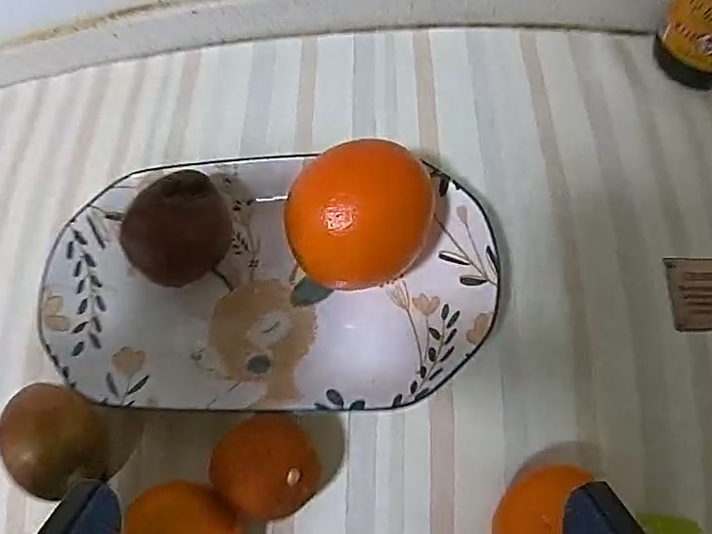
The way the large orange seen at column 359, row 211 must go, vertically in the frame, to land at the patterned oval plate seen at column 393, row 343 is down.
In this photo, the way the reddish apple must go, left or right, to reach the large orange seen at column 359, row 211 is right.
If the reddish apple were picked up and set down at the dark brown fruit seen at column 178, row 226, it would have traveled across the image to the right.
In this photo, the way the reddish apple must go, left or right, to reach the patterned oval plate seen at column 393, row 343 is right.
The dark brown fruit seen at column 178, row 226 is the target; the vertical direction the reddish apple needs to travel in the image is up.
